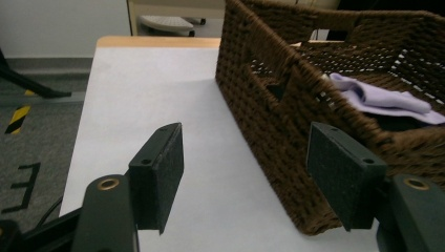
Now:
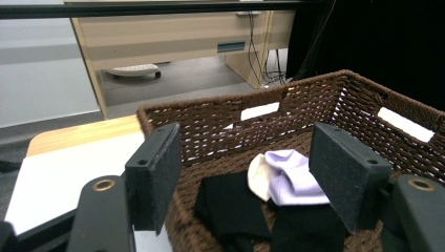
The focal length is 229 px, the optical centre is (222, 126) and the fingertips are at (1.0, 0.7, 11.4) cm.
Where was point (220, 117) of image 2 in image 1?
[293, 30]
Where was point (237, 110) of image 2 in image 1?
[310, 27]
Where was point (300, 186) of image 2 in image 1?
[372, 96]
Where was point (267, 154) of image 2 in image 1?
[331, 75]
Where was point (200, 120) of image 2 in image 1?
[274, 28]
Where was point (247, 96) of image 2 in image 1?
[323, 12]
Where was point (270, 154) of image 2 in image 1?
[335, 76]
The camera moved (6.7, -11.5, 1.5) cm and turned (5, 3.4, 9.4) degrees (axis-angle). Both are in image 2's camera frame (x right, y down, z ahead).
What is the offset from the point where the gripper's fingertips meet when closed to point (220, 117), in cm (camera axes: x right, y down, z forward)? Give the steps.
Match in image 1: (293, 30)
Lens distortion: small
With the camera's turn undone = (293, 30) rotated by (-5, -3.4, -9.4) degrees = (262, 45)
Parallax in y = 45 - 117 = -72 px
Pixels from centre = 45 - 126 = -81 px
Depth = (focal length × move down - pixels from centre × move ahead) / parallax = (229 × (-11.5) - (-81) × 1.5) / (-72) = (-2633.5 - (-121.5)) / (-72) = -2512 / (-72) = 34.9 cm
Right of the camera = (x - centre x) × depth / focal length = (220 - 222) × 34.9 / 229 = -0.3 cm
Down from the camera = (y - centre y) × depth / focal length = (117 - 126) × 34.9 / 229 = -1.4 cm
Offset = (right, down, depth) - fingertips = (-0.3, -1.4, 34.9) - (1.0, 0.7, 11.4) = (-1.3, -2.1, 23.5) cm
Would the fingertips close on that exact spot? no
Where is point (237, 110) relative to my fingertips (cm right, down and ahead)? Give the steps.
Match in image 1: (310, 27)
Lens distortion: small
With the camera's turn undone = (310, 27) rotated by (-5, -3.4, -9.4) degrees = (277, 40)
Parallax in y = 40 - 110 = -70 px
Pixels from centre = 40 - 126 = -86 px
Depth = (focal length × move down - pixels from centre × move ahead) / parallax = (229 × (-11.5) - (-86) × 1.5) / (-70) = (-2633.5 - (-129)) / (-70) = -2504.5 / (-70) = 35.8 cm
Right of the camera = (x - centre x) × depth / focal length = (237 - 222) × 35.8 / 229 = 2.3 cm
Down from the camera = (y - centre y) × depth / focal length = (110 - 126) × 35.8 / 229 = -2.5 cm
Offset = (right, down, depth) - fingertips = (2.3, -2.5, 35.8) - (1.0, 0.7, 11.4) = (1.3, -3.2, 24.4) cm
Would the fingertips close on that exact spot? no
